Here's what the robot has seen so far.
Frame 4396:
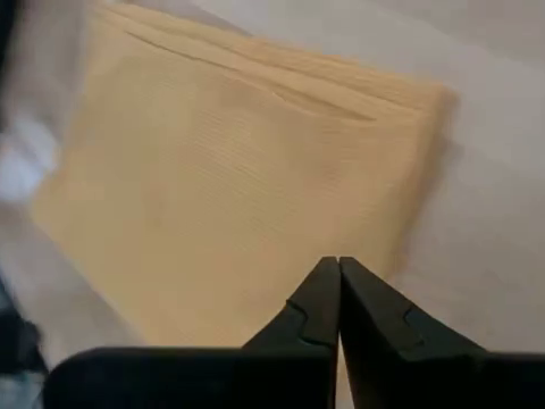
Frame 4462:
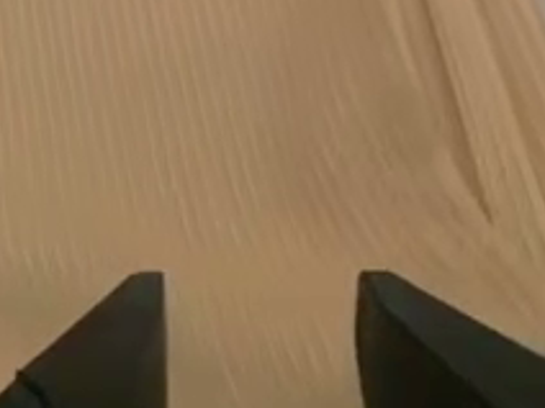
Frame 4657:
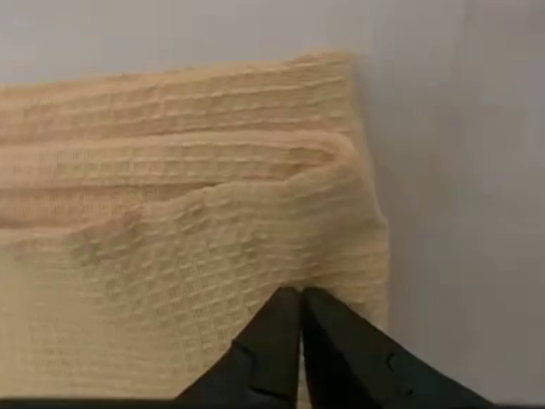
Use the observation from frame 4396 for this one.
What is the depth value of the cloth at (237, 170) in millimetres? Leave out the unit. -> 267
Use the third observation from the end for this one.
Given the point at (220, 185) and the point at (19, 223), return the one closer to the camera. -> point at (220, 185)
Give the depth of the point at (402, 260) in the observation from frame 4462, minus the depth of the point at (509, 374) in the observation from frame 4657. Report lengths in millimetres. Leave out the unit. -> 90
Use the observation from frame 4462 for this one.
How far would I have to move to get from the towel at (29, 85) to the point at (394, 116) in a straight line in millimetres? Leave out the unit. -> 93
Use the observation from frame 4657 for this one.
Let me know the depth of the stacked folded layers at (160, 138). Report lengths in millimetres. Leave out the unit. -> 113
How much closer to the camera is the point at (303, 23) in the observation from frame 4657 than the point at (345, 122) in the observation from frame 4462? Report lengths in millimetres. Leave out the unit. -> 98
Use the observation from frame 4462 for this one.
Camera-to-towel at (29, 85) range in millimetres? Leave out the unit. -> 212
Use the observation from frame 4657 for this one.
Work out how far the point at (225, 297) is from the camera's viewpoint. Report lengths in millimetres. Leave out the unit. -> 114
